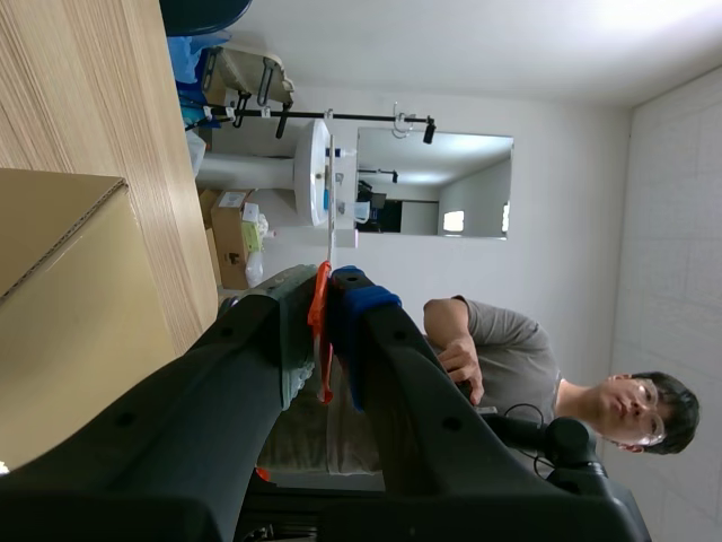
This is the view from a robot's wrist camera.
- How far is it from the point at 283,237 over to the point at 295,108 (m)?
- about 0.69 m
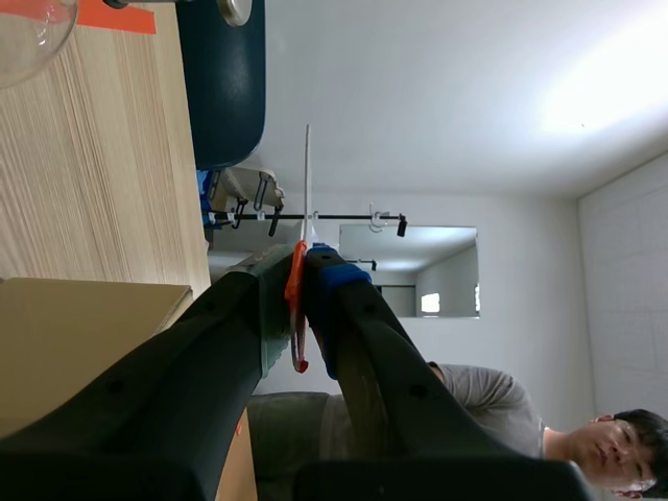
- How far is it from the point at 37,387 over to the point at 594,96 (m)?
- about 1.78 m
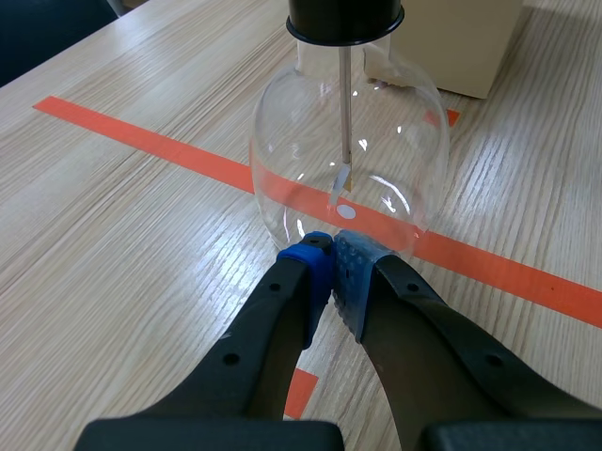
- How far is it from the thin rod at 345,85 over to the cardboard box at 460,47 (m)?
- about 0.18 m
